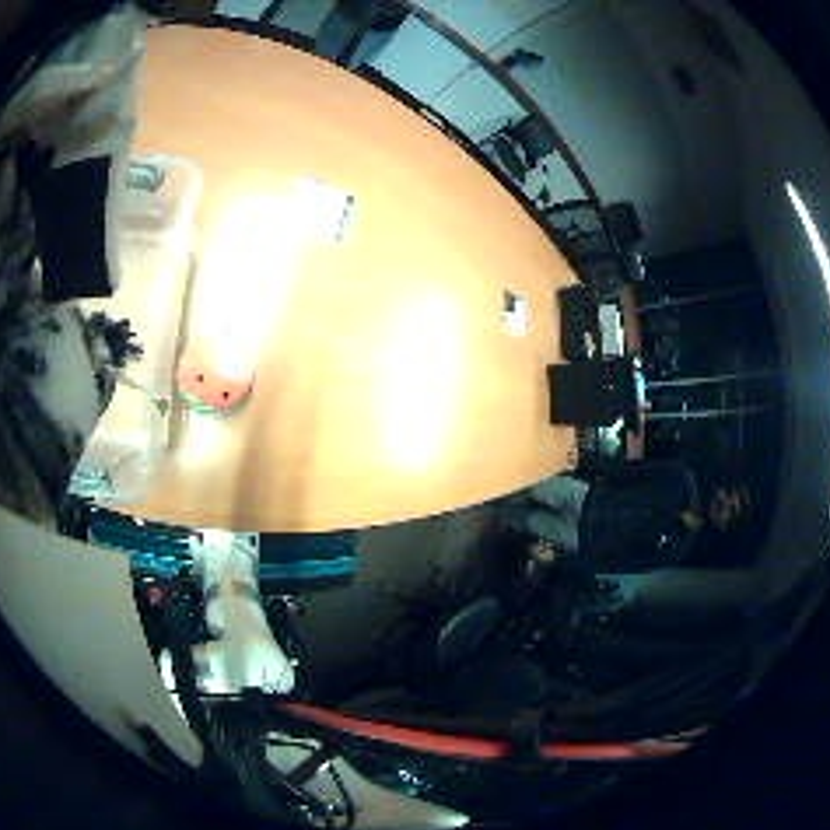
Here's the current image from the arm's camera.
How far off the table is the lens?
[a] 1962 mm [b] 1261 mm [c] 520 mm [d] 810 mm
c
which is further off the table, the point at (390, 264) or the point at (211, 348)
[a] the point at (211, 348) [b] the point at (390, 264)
a
